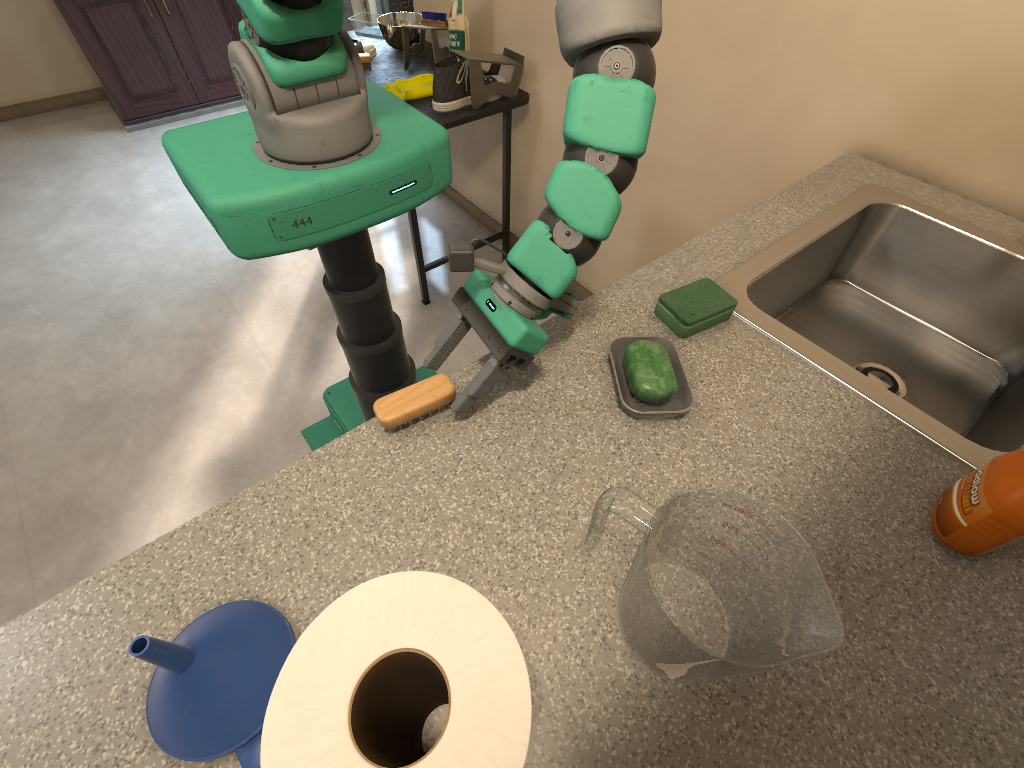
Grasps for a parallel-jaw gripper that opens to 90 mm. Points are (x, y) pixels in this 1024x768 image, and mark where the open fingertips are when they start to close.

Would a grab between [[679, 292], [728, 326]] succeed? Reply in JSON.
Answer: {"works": true}

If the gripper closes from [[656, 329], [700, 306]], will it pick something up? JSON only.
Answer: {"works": false, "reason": "finger_hits_object"}

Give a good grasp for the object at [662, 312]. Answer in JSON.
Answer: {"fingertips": [[654, 302], [696, 339]]}

